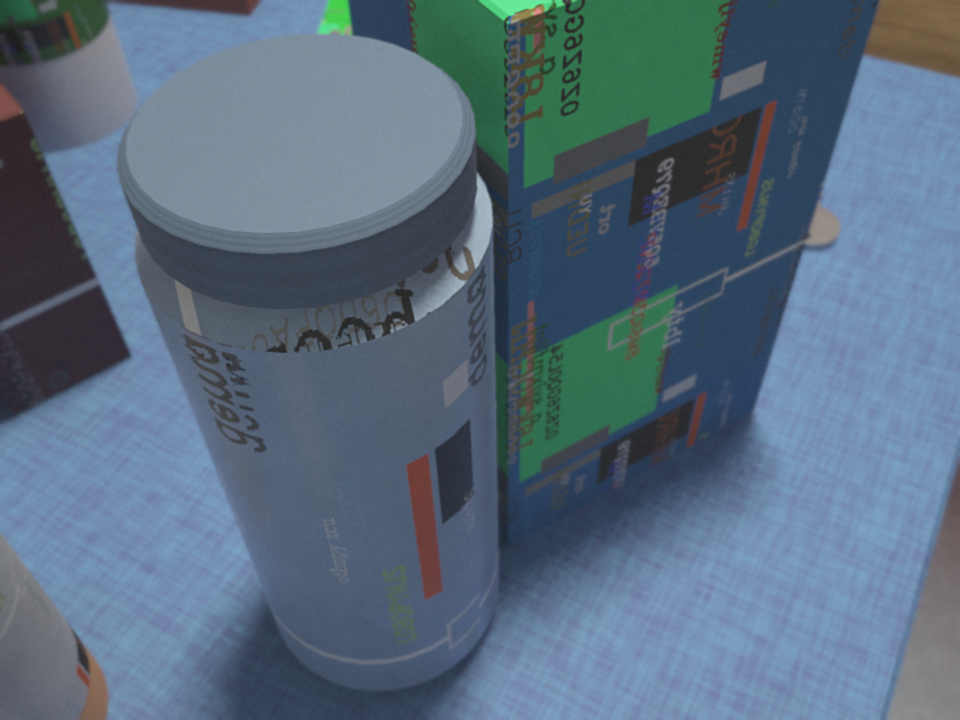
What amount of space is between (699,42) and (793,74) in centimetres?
3.3

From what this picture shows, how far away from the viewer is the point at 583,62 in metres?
0.167

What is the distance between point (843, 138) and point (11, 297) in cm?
31.4

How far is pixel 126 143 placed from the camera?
14.9cm

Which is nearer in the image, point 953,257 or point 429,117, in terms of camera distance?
point 429,117

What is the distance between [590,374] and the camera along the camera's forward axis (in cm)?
23.6

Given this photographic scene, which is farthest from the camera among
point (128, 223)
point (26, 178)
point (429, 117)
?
point (128, 223)

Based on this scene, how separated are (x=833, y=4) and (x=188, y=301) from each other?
138 millimetres

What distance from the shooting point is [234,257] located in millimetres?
136

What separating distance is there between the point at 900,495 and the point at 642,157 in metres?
0.151

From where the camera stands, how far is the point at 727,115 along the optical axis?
198 millimetres

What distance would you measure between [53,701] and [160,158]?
0.451 feet

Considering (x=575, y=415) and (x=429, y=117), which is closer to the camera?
(x=429, y=117)

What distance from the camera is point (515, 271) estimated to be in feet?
0.638

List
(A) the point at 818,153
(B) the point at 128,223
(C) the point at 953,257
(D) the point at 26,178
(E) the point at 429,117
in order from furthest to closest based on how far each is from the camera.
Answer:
1. (B) the point at 128,223
2. (C) the point at 953,257
3. (D) the point at 26,178
4. (A) the point at 818,153
5. (E) the point at 429,117

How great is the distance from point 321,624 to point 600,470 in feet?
0.306

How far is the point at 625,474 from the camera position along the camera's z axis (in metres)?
0.284

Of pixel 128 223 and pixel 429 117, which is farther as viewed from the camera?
pixel 128 223

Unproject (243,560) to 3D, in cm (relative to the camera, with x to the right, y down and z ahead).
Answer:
(-6.7, 5.7, 27.4)

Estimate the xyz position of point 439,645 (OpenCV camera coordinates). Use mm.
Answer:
(-10, 68, 233)

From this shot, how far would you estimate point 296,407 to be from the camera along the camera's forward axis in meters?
0.156

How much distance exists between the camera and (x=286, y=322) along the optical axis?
5.75 inches

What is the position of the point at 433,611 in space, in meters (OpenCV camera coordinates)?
(-0.010, 0.057, 0.219)
